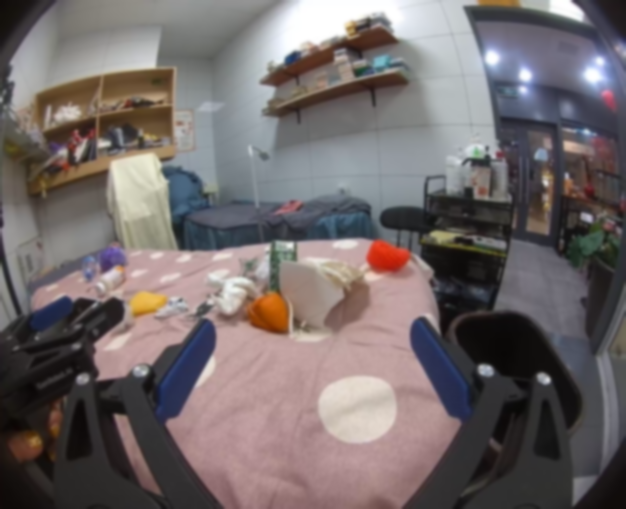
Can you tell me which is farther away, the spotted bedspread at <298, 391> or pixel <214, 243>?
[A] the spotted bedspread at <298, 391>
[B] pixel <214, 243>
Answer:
[B]
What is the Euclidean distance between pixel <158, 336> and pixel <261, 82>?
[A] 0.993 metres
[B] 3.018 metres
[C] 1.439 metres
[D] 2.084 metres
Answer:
[D]
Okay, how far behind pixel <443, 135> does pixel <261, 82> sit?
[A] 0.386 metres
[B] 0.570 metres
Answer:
[B]
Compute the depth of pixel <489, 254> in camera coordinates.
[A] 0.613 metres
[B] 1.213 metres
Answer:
[A]
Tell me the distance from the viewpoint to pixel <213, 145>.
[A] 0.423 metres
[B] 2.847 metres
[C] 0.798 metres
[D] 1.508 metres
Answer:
[B]
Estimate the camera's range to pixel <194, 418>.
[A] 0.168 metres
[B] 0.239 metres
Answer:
[A]
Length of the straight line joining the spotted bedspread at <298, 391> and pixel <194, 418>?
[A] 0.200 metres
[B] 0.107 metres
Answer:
[B]
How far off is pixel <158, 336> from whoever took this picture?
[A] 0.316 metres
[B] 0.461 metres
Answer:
[A]
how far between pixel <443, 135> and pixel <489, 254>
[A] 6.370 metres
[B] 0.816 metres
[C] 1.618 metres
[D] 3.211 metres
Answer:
[B]
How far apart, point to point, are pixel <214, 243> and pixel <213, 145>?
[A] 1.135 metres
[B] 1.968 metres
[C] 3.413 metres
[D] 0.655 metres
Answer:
[B]
